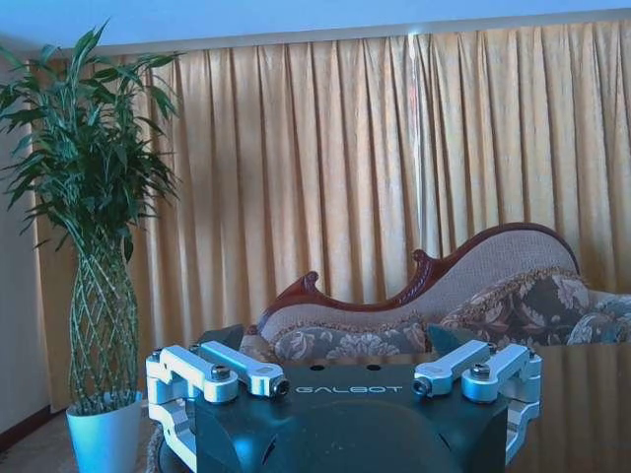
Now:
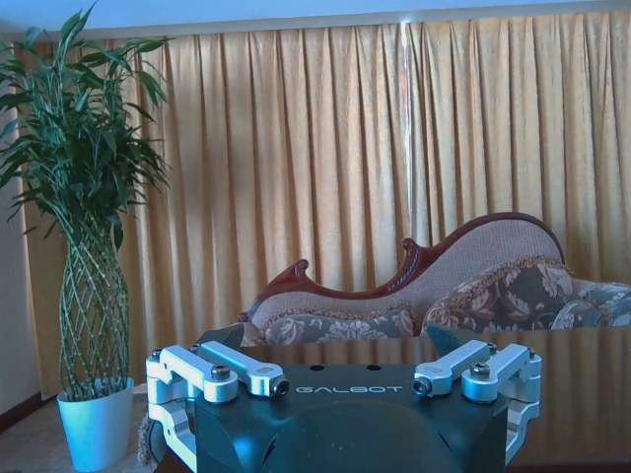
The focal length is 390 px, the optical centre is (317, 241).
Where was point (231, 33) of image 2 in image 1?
[240, 48]
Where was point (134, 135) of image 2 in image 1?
[145, 148]
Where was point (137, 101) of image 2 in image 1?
[148, 115]
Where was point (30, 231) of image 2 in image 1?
[42, 244]
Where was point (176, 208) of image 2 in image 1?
[186, 220]
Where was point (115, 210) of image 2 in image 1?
[126, 223]
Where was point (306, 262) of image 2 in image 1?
[315, 274]
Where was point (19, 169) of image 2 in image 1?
[32, 183]
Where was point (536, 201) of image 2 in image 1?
[549, 211]
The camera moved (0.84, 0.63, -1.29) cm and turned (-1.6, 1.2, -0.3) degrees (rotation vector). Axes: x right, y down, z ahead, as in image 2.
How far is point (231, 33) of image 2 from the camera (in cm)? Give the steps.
Same point in image 1: (240, 48)
Lens distortion: small
With the camera's turn undone = (240, 48) rotated by (1.6, -1.2, 0.3) degrees = (231, 33)
Shift in x = 231 - 231 = 0 px, too small to triangulate
Depth by eye ~ 248.5 cm
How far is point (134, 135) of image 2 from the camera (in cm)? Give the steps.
Same point in image 1: (145, 148)
Lens distortion: small
With the camera's turn undone = (145, 148) rotated by (1.6, -1.2, 0.3) degrees = (134, 135)
Shift in x = 134 - 134 = 0 px, too small to triangulate
Depth by eye ~ 250.2 cm
